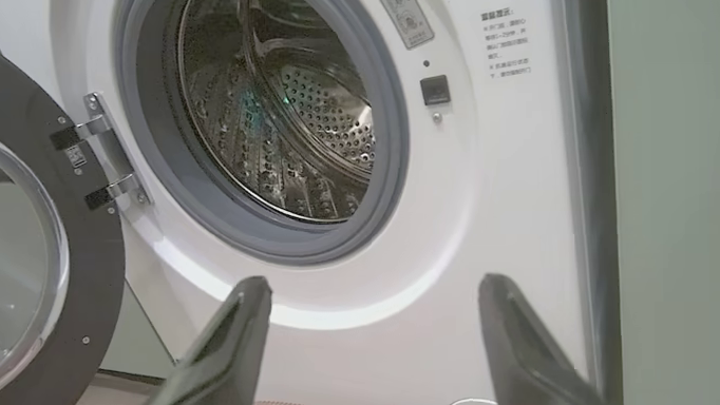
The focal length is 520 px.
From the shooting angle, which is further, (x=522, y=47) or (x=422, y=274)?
(x=422, y=274)

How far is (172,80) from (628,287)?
54.0cm

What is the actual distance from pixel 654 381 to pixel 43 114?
26.95 inches

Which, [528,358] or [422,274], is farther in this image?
[422,274]

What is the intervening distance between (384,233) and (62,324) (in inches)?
14.32

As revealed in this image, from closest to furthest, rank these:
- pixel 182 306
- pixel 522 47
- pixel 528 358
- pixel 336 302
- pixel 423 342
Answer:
pixel 528 358
pixel 522 47
pixel 423 342
pixel 336 302
pixel 182 306

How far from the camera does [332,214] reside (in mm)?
634

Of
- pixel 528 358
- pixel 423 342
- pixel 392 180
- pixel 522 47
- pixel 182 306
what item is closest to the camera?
pixel 528 358

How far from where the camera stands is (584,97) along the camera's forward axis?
396 millimetres

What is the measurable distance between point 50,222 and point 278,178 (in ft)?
0.90

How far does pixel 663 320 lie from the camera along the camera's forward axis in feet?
1.46

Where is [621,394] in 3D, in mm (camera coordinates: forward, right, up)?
(498, 265, -195)

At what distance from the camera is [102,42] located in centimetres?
57.8

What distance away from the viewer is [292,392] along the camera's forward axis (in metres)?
0.71

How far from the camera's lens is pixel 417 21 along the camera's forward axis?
426 millimetres

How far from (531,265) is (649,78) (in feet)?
0.58

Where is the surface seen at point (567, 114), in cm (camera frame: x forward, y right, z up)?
(39.6, 15.8, 6.6)

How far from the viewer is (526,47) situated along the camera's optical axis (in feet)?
1.25

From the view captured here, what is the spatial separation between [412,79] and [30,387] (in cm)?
49.9

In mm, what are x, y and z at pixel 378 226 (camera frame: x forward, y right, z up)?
(538, 20, -26)

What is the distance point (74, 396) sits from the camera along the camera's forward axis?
0.57 meters

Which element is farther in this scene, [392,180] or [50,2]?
[50,2]

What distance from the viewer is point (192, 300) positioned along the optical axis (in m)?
0.70
